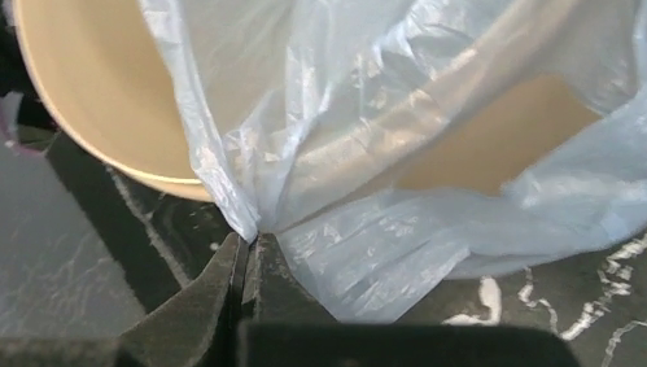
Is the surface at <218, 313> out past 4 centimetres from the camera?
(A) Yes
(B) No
(A) Yes
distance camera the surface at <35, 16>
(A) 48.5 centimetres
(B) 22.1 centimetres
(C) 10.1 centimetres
(B) 22.1 centimetres
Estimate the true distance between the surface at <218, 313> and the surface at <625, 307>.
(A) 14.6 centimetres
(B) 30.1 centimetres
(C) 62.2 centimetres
(B) 30.1 centimetres
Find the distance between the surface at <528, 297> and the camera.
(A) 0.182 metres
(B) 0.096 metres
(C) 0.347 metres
(C) 0.347 metres
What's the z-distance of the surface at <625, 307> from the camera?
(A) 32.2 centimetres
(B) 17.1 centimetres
(A) 32.2 centimetres
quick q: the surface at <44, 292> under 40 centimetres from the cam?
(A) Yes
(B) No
(B) No
